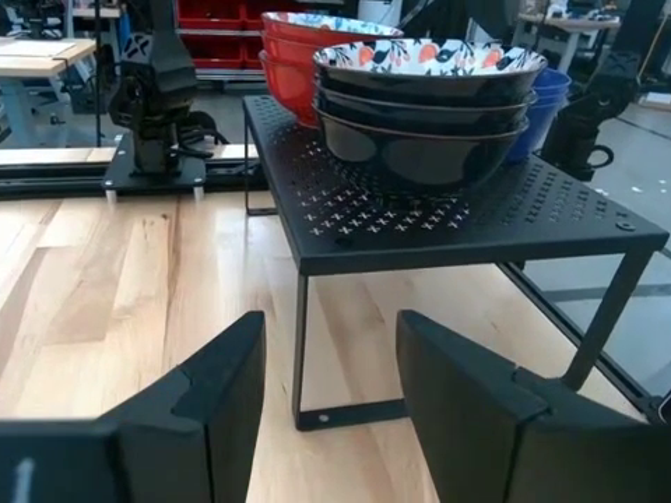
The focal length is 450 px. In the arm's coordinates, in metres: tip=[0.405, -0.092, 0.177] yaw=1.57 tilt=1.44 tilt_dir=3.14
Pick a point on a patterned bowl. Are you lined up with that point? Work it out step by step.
Patterned bowl: at (446, 84)
Where the gripper would land if lowered vertically: below the image
Gap right in the image ≈ 0.054 m
Gap up in the image ≈ 0.120 m
Image right, in the arm's axes = (cos(yaw), sin(yaw)) = (cos(1.57), sin(1.57)) = (0.001, 1.000)
Image up, in the arm's axes = (-sin(yaw), cos(yaw)) = (-1.000, 0.001)
Move = gap right × image right + gap up × image up = 0.054 × (0.001, 1.000) + 0.120 × (-1.000, 0.001) = (-0.120, 0.054) m
New position = tip + move = (0.405, -0.092) + (-0.120, 0.054) = (0.285, -0.038) m
Length of the move = √((-0.120)² + 0.054²) = 0.132 m
Lined up (within 0.02 m)? 0.132 ≥ 0.02, so no
